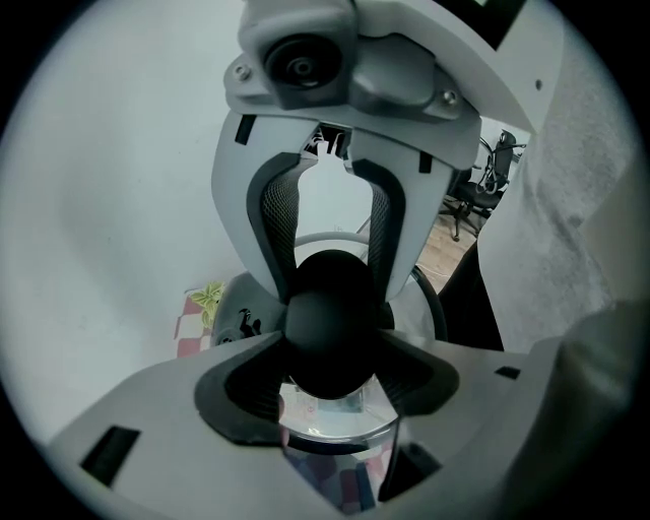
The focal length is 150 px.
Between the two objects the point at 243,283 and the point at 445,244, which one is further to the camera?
the point at 445,244

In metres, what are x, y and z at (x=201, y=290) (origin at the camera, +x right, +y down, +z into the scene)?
(-0.262, 0.070, 0.268)

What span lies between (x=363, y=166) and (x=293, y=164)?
3.4 cm

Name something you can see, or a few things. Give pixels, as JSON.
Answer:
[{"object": "lid", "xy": [334, 428]}]

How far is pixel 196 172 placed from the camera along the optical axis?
10.31 inches

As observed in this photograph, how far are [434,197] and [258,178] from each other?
0.095 m

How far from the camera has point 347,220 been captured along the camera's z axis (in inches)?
41.83

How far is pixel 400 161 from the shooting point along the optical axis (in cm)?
6.3

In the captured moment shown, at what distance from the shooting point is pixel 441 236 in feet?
4.402

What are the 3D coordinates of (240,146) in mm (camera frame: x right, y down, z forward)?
(-44, -58, 63)

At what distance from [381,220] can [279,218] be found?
66 mm

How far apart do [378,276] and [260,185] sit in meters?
0.093

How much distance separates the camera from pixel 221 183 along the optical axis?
2.88 inches

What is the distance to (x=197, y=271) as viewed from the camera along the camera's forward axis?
1.190 ft

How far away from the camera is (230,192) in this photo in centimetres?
7.5

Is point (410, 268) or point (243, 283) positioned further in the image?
point (243, 283)

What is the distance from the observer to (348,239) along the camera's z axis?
17.9cm

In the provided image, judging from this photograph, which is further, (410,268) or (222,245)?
(222,245)
